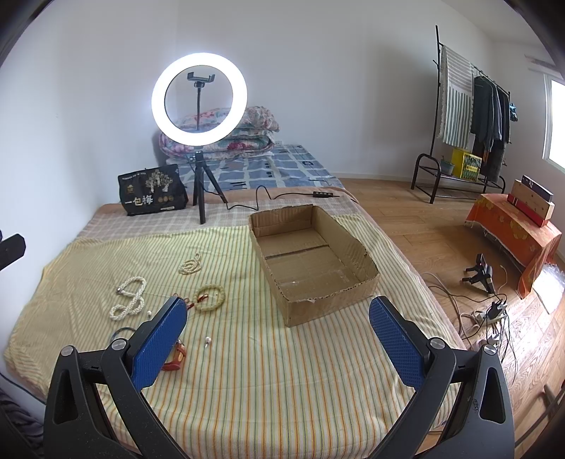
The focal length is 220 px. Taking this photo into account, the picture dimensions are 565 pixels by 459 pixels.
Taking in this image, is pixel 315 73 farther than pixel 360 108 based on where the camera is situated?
No

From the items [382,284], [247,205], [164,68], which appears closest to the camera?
[382,284]

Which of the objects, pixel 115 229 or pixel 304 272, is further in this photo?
pixel 115 229

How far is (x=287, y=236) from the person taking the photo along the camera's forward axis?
1.644ft

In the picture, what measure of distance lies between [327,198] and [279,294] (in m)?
0.468

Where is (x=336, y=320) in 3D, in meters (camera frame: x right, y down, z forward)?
(0.091, 0.133, 0.313)

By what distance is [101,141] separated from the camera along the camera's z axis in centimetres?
61.3

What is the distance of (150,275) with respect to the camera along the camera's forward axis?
0.391 metres

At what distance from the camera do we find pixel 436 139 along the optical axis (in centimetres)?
155.5

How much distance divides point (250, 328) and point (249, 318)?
18 millimetres

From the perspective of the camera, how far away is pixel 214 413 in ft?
0.620

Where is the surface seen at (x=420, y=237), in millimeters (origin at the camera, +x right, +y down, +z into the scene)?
(840, 18, 1089)

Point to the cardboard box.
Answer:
(367, 279)

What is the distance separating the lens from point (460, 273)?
0.807m

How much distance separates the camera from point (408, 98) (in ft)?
4.858

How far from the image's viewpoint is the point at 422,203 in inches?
58.40

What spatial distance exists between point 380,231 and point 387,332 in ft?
1.729

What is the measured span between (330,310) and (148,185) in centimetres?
63.1
